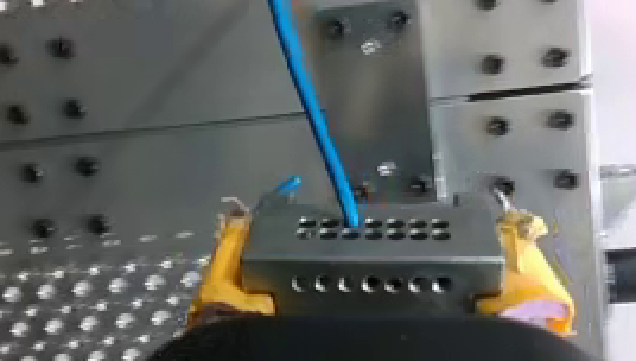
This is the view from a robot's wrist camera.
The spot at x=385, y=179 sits 0.379 meters from the camera.
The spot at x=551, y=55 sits 0.358 meters from the camera.
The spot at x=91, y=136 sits 0.409 meters from the camera.
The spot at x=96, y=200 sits 0.411 meters from the camera.
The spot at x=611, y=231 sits 0.383 meters from the camera.
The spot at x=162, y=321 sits 0.416 meters from the camera.
